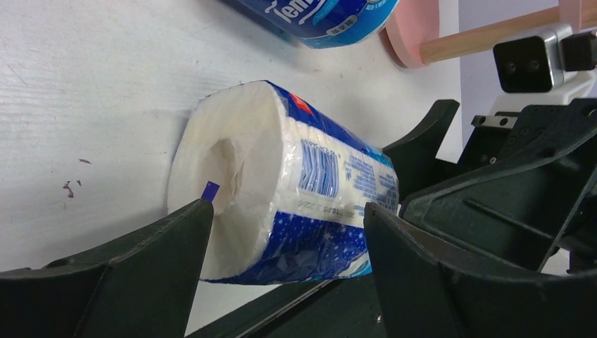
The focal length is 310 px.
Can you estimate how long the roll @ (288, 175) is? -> 143 mm end to end.
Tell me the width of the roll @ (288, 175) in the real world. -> Maybe 90 mm.
